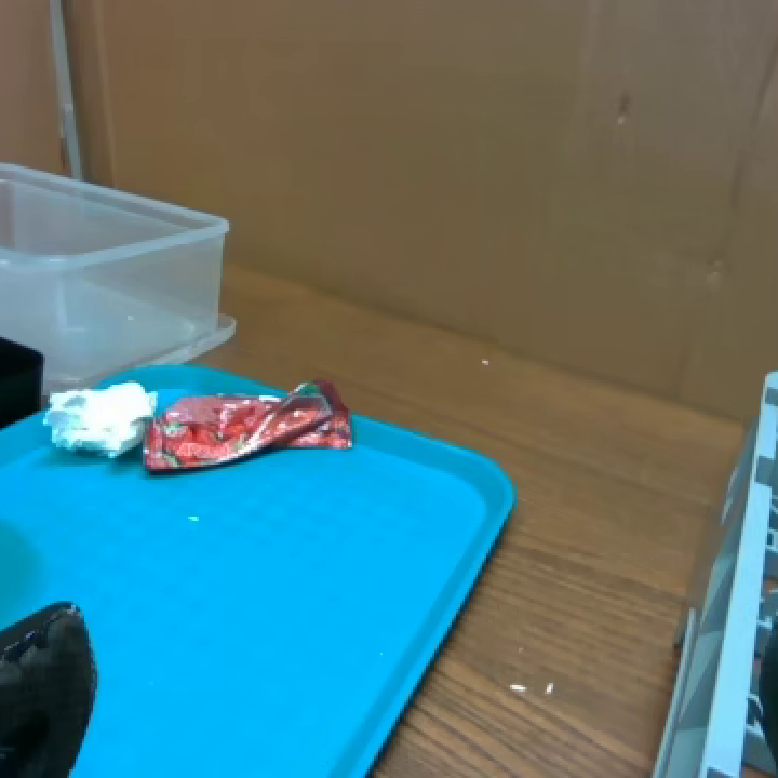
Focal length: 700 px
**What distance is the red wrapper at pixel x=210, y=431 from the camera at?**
45.2 centimetres from the camera.

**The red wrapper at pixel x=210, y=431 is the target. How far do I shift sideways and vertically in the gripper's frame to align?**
It's 14.0 centimetres left and 14.3 centimetres down in the gripper's frame.

